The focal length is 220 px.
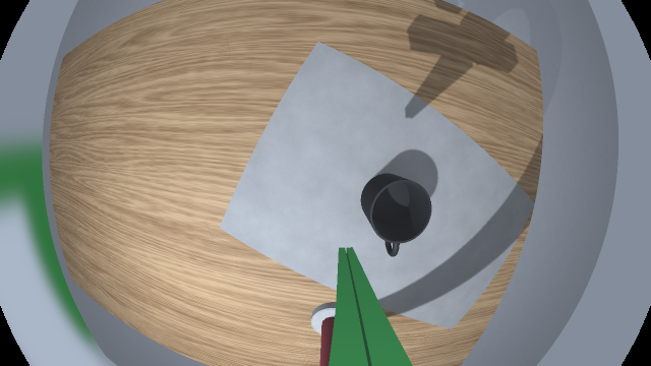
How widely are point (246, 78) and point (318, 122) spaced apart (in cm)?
15.4

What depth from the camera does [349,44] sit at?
0.323 metres

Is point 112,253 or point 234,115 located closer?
point 234,115

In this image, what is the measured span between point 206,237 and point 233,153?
0.587ft

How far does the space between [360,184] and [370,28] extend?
0.935ft

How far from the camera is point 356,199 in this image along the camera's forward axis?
36.0cm

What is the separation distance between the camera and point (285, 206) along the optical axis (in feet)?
1.192

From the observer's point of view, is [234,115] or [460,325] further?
[460,325]

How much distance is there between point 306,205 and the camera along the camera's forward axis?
1.189ft

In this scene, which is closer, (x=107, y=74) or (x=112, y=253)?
(x=107, y=74)

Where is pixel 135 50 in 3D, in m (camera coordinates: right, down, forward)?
(-0.475, -0.332, 0.317)

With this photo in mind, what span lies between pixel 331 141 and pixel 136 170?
1.445 ft

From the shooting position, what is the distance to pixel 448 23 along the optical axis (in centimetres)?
30.8

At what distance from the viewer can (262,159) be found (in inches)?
13.87

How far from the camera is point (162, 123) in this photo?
13.60 inches

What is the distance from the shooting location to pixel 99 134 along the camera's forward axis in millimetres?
348

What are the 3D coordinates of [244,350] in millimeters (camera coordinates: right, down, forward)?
(-214, 444, 425)
